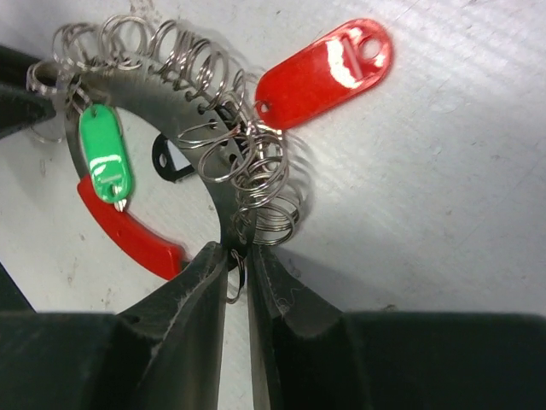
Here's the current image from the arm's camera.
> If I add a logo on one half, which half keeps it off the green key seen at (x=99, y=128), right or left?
right
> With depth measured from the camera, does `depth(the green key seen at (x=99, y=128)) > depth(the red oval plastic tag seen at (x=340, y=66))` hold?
yes
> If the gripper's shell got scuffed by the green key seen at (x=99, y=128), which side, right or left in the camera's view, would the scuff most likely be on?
left
